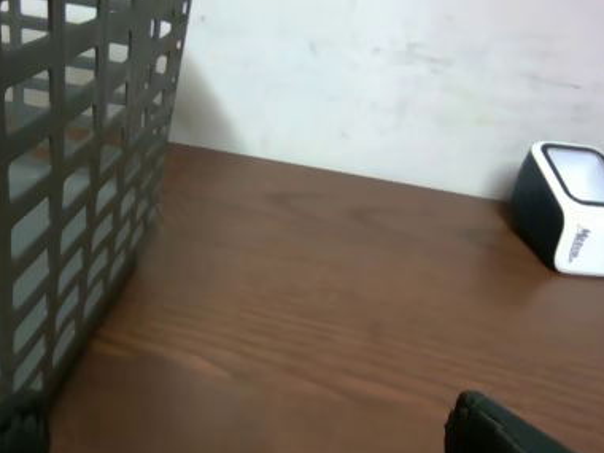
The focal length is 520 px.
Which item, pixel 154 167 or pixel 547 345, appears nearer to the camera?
pixel 154 167

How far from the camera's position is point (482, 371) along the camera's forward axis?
367 mm

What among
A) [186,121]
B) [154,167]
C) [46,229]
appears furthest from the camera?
[186,121]

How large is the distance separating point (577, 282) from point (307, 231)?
250mm

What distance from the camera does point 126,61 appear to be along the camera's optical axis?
226mm

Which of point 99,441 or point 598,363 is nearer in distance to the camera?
point 99,441

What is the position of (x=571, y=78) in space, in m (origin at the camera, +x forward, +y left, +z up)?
(0.569, -0.276, 0.153)

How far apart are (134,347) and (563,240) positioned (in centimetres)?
38.8

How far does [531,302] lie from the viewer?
454 mm

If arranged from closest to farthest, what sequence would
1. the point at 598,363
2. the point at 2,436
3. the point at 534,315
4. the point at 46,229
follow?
the point at 2,436
the point at 46,229
the point at 598,363
the point at 534,315

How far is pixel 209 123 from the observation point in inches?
23.72

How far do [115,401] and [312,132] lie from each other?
402 millimetres

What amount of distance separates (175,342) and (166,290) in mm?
55

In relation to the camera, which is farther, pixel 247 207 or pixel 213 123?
pixel 213 123

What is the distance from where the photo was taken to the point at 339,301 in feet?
1.321

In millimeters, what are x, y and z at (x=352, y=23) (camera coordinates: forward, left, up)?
(548, -50, 211)

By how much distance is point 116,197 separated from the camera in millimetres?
268

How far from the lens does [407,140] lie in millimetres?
607

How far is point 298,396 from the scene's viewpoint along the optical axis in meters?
0.313

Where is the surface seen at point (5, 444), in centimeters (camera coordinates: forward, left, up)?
(7.6, 4.7, -3.4)

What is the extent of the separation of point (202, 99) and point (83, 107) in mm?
413

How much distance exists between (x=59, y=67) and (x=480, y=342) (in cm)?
34.3

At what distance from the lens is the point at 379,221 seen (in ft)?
1.737
